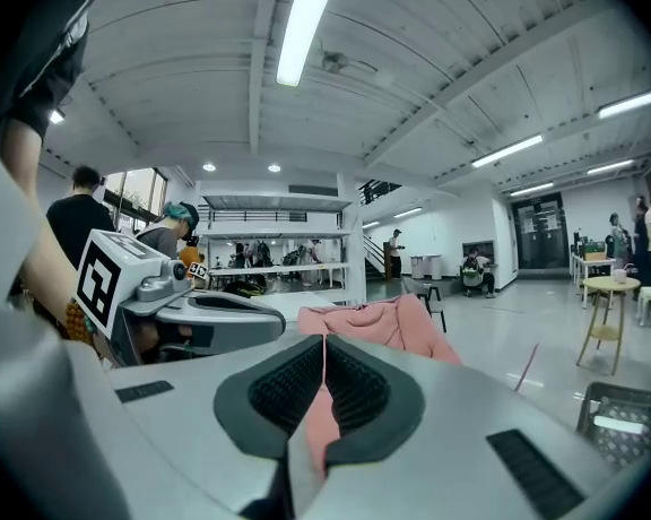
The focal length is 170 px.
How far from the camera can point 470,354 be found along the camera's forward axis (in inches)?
54.45

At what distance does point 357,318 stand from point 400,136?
8.232ft

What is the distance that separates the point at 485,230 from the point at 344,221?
3.890 m

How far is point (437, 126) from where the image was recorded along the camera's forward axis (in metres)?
1.795

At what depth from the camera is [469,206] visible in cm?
373.5

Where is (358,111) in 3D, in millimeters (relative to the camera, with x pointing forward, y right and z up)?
(1713, 423, 1887)

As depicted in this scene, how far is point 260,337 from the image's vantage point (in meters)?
0.123

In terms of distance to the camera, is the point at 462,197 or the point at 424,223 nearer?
the point at 462,197

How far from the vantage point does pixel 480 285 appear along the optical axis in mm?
3161

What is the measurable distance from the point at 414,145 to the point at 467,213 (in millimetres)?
2916

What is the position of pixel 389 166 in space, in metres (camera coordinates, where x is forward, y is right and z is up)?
(3.111, 1.321, 1.915)

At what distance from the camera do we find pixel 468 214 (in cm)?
379.3

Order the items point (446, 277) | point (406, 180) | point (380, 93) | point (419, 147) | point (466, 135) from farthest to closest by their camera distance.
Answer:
point (446, 277) > point (406, 180) > point (419, 147) > point (466, 135) > point (380, 93)

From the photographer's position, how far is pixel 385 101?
4.948 feet

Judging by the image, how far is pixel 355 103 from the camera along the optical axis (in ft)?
5.191

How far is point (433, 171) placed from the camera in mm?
3188

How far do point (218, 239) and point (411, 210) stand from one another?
5649mm

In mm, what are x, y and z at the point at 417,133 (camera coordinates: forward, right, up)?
(2050, 1425, 1928)

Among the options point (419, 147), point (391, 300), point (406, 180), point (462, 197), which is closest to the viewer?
point (391, 300)

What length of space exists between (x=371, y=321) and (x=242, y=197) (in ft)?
6.095

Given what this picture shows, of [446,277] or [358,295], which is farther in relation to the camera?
[446,277]

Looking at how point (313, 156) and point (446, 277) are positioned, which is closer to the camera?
point (313, 156)

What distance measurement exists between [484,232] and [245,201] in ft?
17.469
